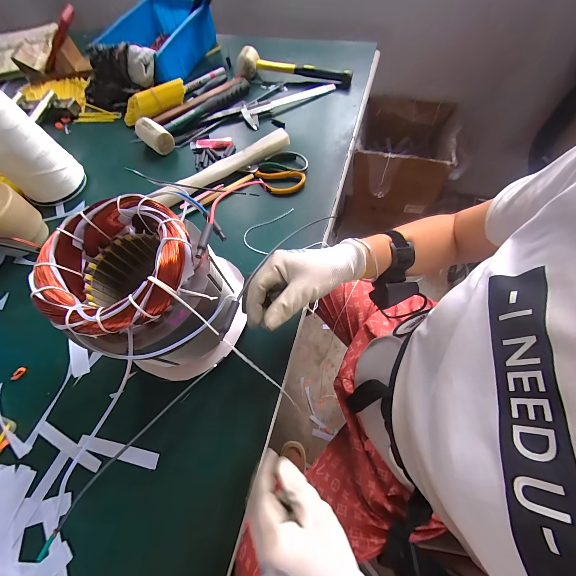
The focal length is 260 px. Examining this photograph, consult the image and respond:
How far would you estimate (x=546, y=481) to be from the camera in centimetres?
15.3

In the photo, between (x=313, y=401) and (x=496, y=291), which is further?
(x=313, y=401)

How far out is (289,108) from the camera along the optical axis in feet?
1.974

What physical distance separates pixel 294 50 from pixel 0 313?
990 millimetres

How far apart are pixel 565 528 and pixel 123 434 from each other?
16.74 inches

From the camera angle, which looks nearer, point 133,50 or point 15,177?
point 15,177

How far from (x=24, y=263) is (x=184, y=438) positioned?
44.8 centimetres

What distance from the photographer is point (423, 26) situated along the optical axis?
69.9 centimetres

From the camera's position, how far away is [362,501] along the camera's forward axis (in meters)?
0.436

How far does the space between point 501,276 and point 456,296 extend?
0.154ft

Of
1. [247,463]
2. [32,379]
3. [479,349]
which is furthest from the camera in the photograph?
[32,379]

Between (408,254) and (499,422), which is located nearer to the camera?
(499,422)

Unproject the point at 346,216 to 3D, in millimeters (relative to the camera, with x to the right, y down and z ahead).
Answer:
(270, -331, 1185)

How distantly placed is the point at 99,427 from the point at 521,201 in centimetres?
55.7

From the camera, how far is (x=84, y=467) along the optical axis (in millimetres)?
318

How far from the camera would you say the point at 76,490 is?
309 mm

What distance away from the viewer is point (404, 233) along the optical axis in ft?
1.128

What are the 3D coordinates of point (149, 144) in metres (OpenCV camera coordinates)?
(-0.300, -0.310, 0.552)

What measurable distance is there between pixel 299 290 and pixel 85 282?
216mm

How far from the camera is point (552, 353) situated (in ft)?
0.542

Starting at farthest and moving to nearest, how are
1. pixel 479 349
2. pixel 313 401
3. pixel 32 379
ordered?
pixel 313 401 → pixel 32 379 → pixel 479 349

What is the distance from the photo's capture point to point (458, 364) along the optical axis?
22.4cm

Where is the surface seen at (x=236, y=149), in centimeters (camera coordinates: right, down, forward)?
(-11.4, -30.3, 56.0)
